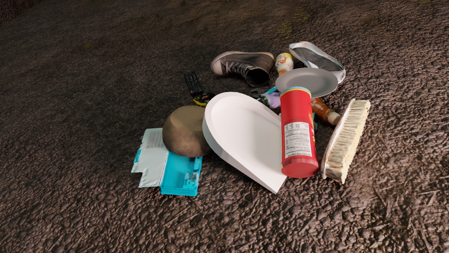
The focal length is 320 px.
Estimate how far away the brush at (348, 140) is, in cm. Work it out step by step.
Edges: (359, 100), (330, 178)
Actual size parallel to the image plane ≈ 20.1 cm
Size in pixels = √((359 − 330)² + (178 − 100)²) = 83 px
Distance from the camera = focal length × actual size / size in pixels = 320 × 20.1 / 83 = 77.5 cm
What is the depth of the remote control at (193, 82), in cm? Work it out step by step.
Edges: (189, 72), (198, 95)
Actual size parallel to the image plane ≈ 9.2 cm
Size in pixels = √((198 − 189)² + (95 − 72)²) = 25 px
Distance from the camera = focal length × actual size / size in pixels = 320 × 9.2 / 25 = 117.8 cm
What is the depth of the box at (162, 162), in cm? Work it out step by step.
Edges: (136, 154), (200, 171)
Actual size parallel to the image plane ≈ 17.8 cm
Size in pixels = √((200 − 136)² + (171 − 154)²) = 66 px
Distance from the camera = focal length × actual size / size in pixels = 320 × 17.8 / 66 = 86.3 cm
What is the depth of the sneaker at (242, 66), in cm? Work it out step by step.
Edges: (210, 64), (273, 65)
Actual size parallel to the image plane ≈ 22.2 cm
Size in pixels = √((273 − 210)² + (65 − 64)²) = 63 px
Distance from the camera = focal length × actual size / size in pixels = 320 × 22.2 / 63 = 112.8 cm
